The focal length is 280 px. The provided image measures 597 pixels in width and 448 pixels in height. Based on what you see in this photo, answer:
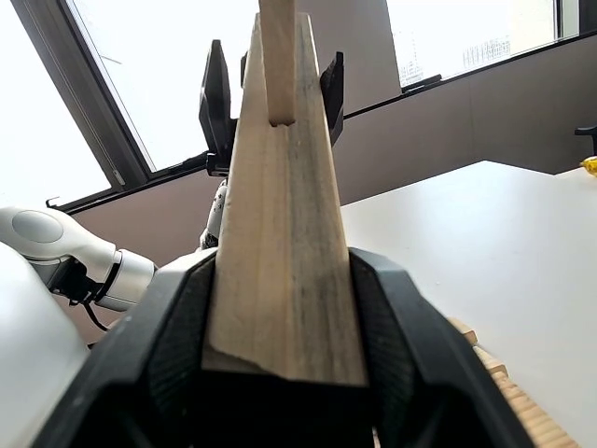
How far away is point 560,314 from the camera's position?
34.1 centimetres

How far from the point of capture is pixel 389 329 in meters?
0.064

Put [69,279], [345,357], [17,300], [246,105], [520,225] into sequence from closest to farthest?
[345,357] < [246,105] < [17,300] < [69,279] < [520,225]

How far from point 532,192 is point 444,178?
256 mm

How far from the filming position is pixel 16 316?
285 millimetres

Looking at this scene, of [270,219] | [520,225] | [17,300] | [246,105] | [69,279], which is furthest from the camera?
[520,225]

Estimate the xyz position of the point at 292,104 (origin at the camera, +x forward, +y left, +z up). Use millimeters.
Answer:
(124, 0, 59)

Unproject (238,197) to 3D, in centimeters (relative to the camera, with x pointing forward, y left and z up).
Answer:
(10.4, 2.0, 1.6)

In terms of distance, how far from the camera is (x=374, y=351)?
7.1 cm

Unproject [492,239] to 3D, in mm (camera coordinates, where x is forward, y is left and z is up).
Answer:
(516, -363, 1)

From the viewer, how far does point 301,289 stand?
85 mm

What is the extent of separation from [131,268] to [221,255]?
0.369m

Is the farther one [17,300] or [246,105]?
[17,300]

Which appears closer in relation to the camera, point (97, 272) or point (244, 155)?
point (244, 155)

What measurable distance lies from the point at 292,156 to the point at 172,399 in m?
0.092

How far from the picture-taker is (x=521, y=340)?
0.329 metres

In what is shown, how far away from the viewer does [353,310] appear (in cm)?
8.1

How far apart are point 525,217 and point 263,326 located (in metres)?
0.650

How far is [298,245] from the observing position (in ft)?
0.309

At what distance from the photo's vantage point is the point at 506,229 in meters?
0.530

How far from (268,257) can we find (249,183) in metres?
0.033

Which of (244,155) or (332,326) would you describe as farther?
(244,155)

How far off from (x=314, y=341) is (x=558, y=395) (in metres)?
0.334
